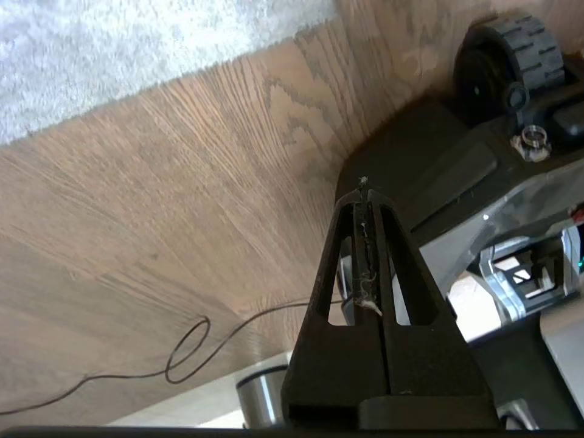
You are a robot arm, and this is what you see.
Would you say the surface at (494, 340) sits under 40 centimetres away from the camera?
yes

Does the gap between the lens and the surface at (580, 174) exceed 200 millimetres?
yes

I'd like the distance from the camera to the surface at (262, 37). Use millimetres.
409 millimetres

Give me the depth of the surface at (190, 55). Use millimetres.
409 millimetres

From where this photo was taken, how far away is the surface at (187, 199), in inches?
23.4 inches

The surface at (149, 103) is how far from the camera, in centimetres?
45.4 centimetres

